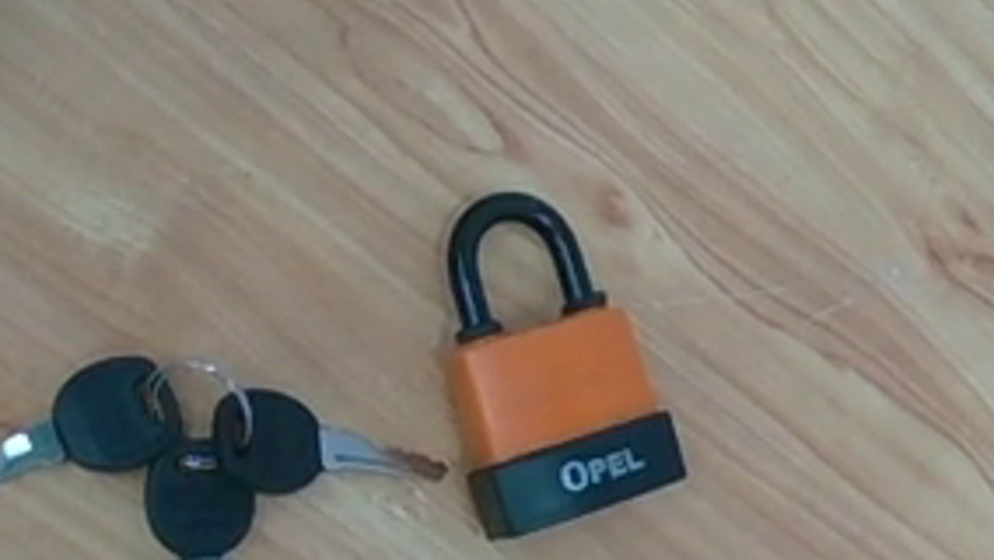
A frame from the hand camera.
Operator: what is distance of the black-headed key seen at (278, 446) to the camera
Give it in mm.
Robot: Roughly 309 mm.
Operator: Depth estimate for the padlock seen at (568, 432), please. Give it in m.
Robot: Its depth is about 0.322 m.
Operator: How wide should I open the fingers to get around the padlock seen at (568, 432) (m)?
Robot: Something like 0.044 m.
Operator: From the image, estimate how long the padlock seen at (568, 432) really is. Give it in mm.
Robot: My estimate is 73 mm.
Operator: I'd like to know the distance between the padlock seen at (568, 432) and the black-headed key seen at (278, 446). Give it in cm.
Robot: It comes to 6.2 cm.
